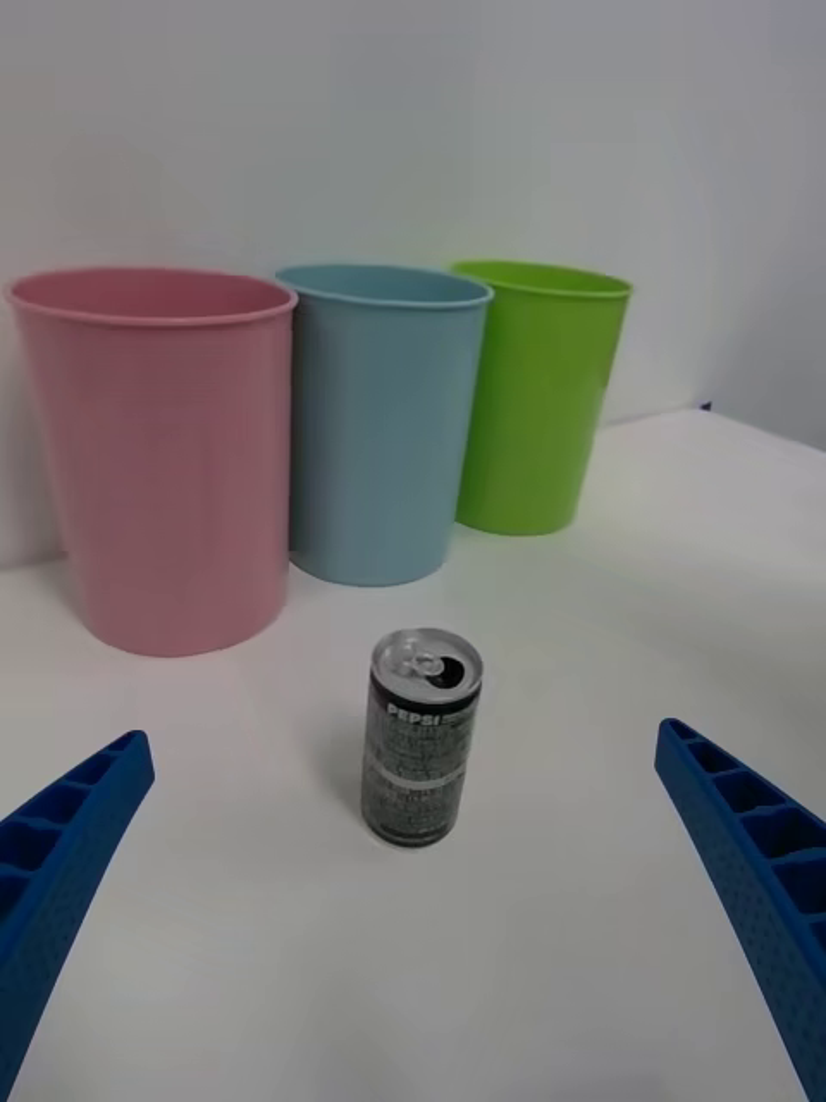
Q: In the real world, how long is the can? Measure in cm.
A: Around 11.1 cm long.
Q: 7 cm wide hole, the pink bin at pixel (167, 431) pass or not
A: no
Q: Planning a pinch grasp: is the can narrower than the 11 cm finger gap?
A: yes
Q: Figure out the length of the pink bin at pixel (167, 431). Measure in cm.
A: It's 26.3 cm long.
